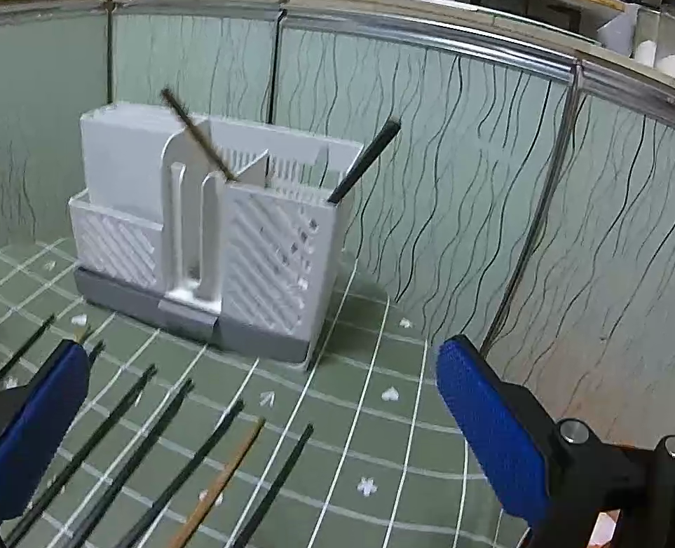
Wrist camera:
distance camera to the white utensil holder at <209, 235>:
316 millimeters
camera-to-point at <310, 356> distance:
368 millimeters
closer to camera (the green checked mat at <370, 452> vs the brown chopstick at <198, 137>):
the brown chopstick
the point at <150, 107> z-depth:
345 millimeters
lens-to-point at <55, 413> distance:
79 millimeters
